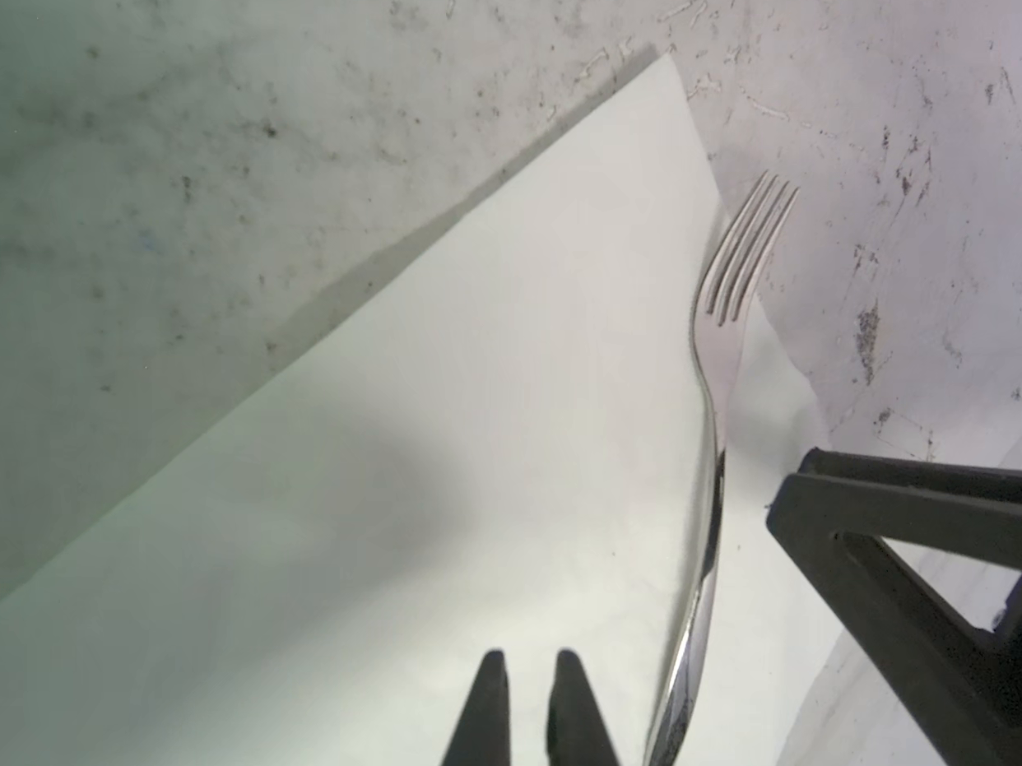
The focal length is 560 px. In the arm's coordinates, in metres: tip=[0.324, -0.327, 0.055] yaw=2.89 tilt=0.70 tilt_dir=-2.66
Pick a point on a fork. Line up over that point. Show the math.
Fork: at (723, 299)
Where the gripper would land: (449, 611)
Gap right in the picture ≈ 0.089 m
Gap up in the picture ≈ 0.069 m
Picture right, in the arm's axes = (cos(yaw), sin(yaw)) = (cos(2.89), sin(2.89)) = (-0.969, 0.249)
Picture up, in the arm's axes = (-sin(yaw), cos(yaw)) = (-0.249, -0.969)
Move = gap right × picture right + gap up × picture up = 0.089 × (-0.969, 0.249) + 0.069 × (-0.249, -0.969) = (-0.103, -0.045) m
Goal = tip + move = (0.324, -0.327) + (-0.103, -0.045) = (0.221, -0.372) m
Distance to move = √((-0.103)² + (-0.045)²) = 0.112 m
Lined up already (within 0.02 m)? 0.112 ≥ 0.02, so no
